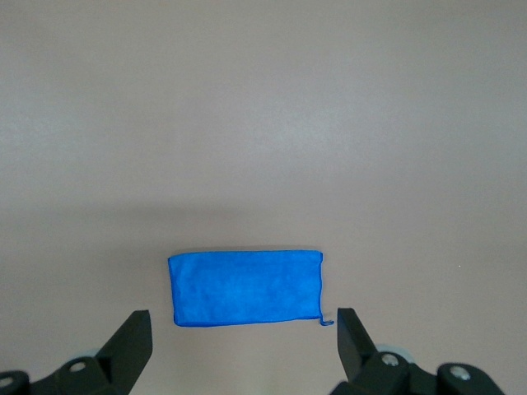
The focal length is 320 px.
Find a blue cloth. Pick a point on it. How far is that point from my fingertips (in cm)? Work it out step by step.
Where the fingertips would meet: pixel (244, 314), depth: about 16.4 cm
Blue cloth: pixel (231, 287), depth: about 63.1 cm
Ahead = object depth - fingertip depth = 63.1 - 16.4 = 46.7 cm
Right of the fingertips: about -5.6 cm
Down from the fingertips: about 11.6 cm
Total distance = sqrt(ahead^2 + right^2 + down^2) = sqrt(46.7^2 + (-5.6)^2 + 11.6^2) = 48.4 cm
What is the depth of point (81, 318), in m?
0.632
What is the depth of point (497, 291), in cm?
64.8
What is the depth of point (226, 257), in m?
0.624
